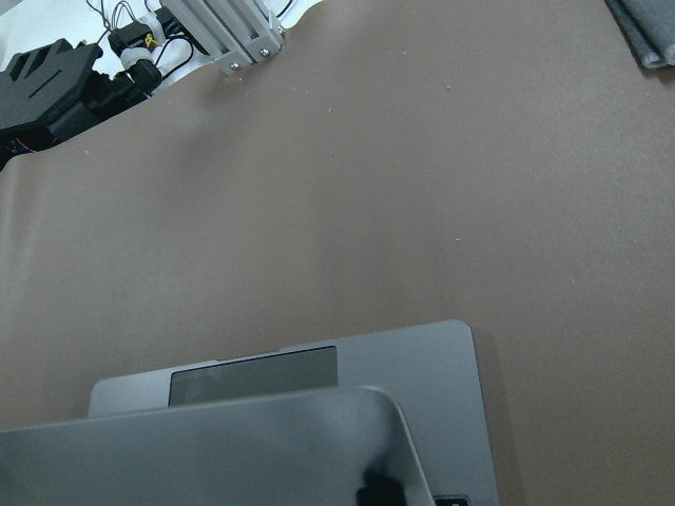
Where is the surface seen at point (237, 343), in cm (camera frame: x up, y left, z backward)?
(-6.7, 7.4, -35.8)

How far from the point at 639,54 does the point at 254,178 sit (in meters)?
0.289

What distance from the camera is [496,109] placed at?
0.337m

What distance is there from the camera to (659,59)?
0.292 metres

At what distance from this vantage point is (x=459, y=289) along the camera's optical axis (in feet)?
0.984

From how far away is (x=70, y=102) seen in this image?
57.8cm

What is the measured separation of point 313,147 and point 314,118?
0.094ft

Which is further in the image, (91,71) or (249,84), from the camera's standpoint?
(91,71)

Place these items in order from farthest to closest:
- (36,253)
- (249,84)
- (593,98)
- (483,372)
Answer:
1. (36,253)
2. (249,84)
3. (593,98)
4. (483,372)

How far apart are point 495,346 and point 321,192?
0.174 m

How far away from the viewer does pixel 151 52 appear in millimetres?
689

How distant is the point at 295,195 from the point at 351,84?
0.106m

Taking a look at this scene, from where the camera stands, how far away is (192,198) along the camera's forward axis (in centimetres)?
44.0

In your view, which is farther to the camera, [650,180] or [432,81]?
[432,81]

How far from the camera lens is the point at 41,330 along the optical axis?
464mm

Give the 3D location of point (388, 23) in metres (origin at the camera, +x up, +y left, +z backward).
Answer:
(0.194, -0.042, -0.414)

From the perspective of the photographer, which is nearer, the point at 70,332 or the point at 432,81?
the point at 432,81

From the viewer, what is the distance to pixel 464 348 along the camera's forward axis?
27.7cm

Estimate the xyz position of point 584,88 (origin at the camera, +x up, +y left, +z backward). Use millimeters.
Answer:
(106, -159, -314)

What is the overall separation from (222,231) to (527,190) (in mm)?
240

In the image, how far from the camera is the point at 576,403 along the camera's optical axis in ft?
0.820

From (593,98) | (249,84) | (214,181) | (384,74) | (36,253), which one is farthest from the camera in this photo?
(36,253)

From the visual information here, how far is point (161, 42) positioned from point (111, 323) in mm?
438
